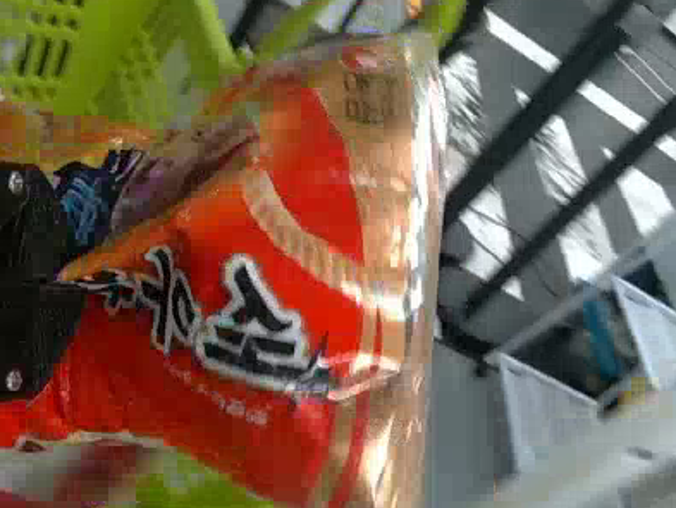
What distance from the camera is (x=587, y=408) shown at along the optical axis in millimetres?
2068

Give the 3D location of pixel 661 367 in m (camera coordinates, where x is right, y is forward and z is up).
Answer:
(0.768, 1.630, -0.272)

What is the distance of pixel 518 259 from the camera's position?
2.061 metres

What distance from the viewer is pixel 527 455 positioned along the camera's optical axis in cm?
177.2

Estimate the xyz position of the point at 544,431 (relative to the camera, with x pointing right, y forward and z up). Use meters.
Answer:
(0.570, 1.883, -0.493)

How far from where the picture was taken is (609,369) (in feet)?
7.209

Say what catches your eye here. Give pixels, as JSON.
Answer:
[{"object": "red pack", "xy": [50, 507]}]

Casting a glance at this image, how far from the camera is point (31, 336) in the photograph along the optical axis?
14.3cm

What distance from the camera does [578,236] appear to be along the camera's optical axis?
10.360ft

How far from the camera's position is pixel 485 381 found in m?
2.052

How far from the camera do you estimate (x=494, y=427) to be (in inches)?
75.85
